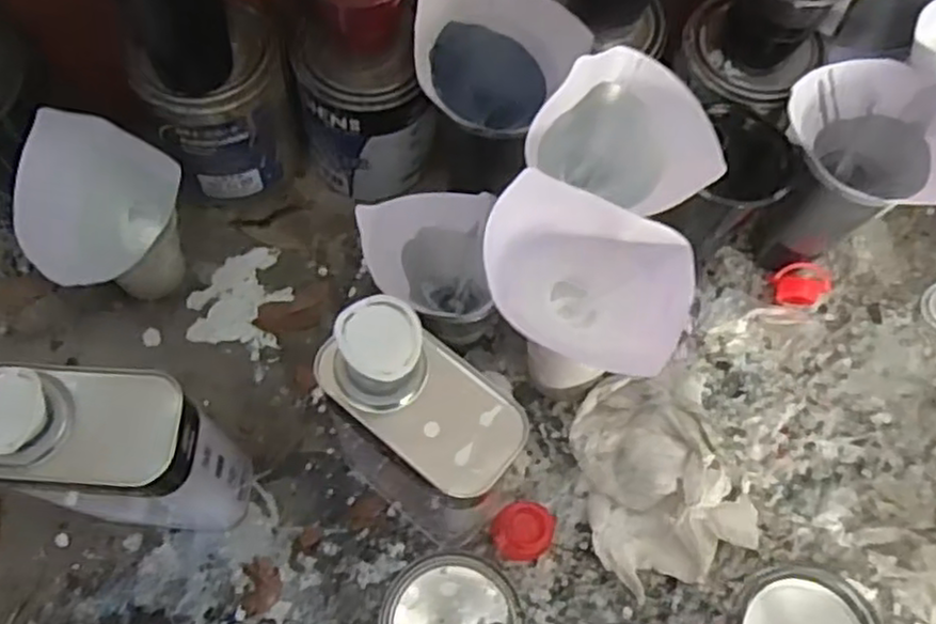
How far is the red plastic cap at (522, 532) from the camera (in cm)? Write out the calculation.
Edge pixels: (489, 532), (555, 532)
True span: about 4.7 cm
Apparent span = 555 - 489 = 66 px
Focal length: about 760 px
Distance = focal length * true span / apparent span = 760 * 4.7 / 66 = 54.1 cm
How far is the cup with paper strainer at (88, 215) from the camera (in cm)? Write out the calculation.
Edge pixels: (86, 114), (86, 287)
True span: about 13.1 cm
Apparent span = 287 - 114 = 173 px
Distance = focal length * true span / apparent span = 760 * 13.1 / 173 = 57.5 cm
